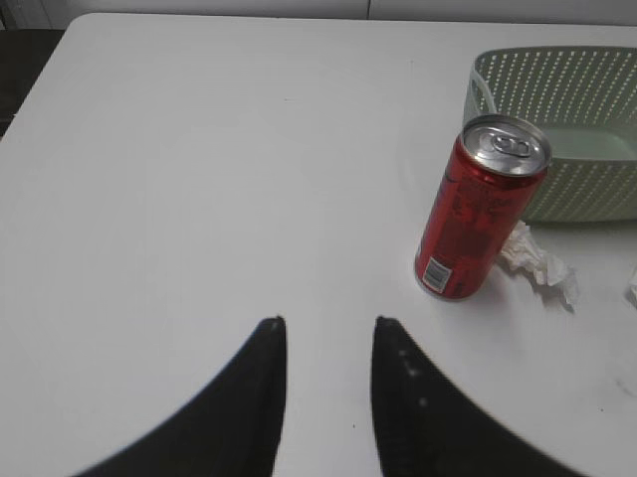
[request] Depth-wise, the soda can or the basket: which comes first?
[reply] the soda can
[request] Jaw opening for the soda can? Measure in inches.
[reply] 2 inches
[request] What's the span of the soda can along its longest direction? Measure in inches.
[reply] 5 inches
